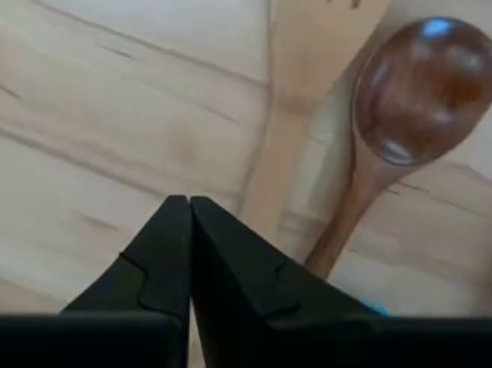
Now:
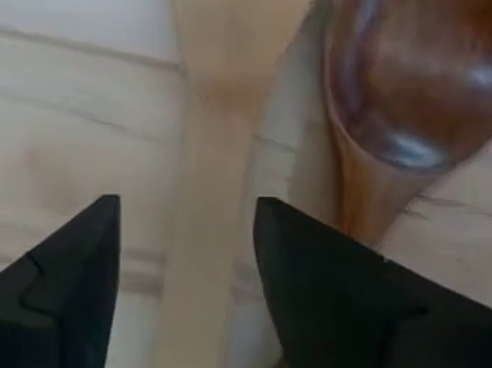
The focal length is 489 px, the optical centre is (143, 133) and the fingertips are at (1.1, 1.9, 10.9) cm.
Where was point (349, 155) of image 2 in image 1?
[360, 150]
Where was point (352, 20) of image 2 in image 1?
[372, 76]
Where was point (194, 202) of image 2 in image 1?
[265, 167]
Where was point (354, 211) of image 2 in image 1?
[358, 184]
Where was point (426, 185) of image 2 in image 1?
[402, 175]
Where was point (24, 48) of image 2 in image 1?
[178, 63]
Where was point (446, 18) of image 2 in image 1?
[426, 82]
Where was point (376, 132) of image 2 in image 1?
[378, 139]
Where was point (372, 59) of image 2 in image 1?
[381, 98]
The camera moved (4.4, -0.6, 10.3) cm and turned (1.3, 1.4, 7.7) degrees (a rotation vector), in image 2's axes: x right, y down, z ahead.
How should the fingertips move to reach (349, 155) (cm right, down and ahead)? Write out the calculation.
Match in image 1: (360, 150)
Lens distortion: small
With the camera's turn undone = (360, 150) rotated by (-1.3, -1.4, -7.7) degrees = (347, 133)
Parallax in y = 133 - 155 = -22 px
Pixels from centre = 133 - 133 = 0 px
Depth = (focal length · move down - pixels from centre · move ahead) / parallax = (489 · (-0.6) - 0 · 10.3) / (-22) = (-293.4 - 0) / (-22) = -293.4 / (-22) = 13.3 cm
Right of the camera = (x - centre x) · depth / focal length = (349 - 143) · 13.3 / 489 = 5.6 cm
Down from the camera = (y - centre y) · depth / focal length = (155 - 133) · 13.3 / 489 = 0.6 cm
From the fingertips = (right, down, depth) - fingertips = (5.6, 0.6, 13.3) - (1.1, 1.9, 10.9) = (4.5, -1.3, 2.4) cm
Between the fingers? no
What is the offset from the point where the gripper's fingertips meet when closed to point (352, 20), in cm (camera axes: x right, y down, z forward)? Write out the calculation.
Match in image 1: (372, 76)
Lens distortion: small
With the camera's turn undone = (372, 76) rotated by (-1.3, -1.4, -7.7) degrees = (348, 59)
Parallax in y = 59 - 20 = 39 px
Pixels from centre = 59 - 133 = -74 px
Depth = (focal length · move down - pixels from centre · move ahead) / parallax = (489 · (-0.6) - (-74) · 10.3) / 39 = (-293.4 - (-762.2)) / 39 = 468.8 / 39 = 12.0 cm
Right of the camera = (x - centre x) · depth / focal length = (352 - 143) · 12.0 / 489 = 5.1 cm
Down from the camera = (y - centre y) · depth / focal length = (20 - 133) · 12.0 / 489 = -2.8 cm
From the fingertips = (right, down, depth) - fingertips = (5.1, -2.8, 12.0) - (1.1, 1.9, 10.9) = (4.0, -4.7, 1.1) cm
Between the fingers? no
